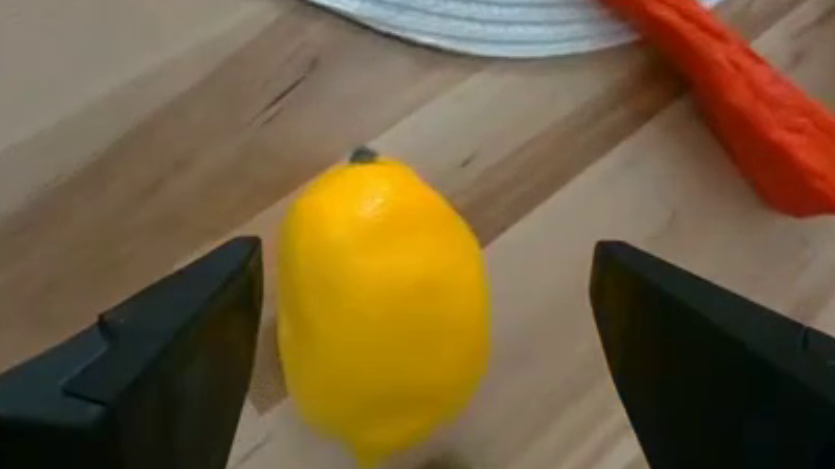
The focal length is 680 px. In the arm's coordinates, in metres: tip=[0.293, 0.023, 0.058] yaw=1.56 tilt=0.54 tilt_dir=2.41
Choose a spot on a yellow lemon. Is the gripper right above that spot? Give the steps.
Yellow lemon: at (379, 304)
Going straight down, the gripper lands at: (380, 257)
Error right in the picture ~ 0.000 m
Error up in the picture ~ -0.009 m
Picture right, in the arm's axes = (cos(yaw), sin(yaw)) = (cos(1.56), sin(1.56)) = (0.011, 1.000)
Picture up, in the arm's axes = (-sin(yaw), cos(yaw)) = (-1.000, 0.011)
Move = error right * picture right + error up * picture up = 0.000 * (0.011, 1.000) + (-0.009) * (-1.000, 0.011) = (0.009, 0.000) m
Target = tip + move = (0.293, 0.023) + (0.009, 0.000) = (0.302, 0.023) m
Distance to move = sqrt(0.009**2 + 0.000**2) = 0.009 m
Lined up (within 0.02 m)? 0.009 < 0.02, so yes
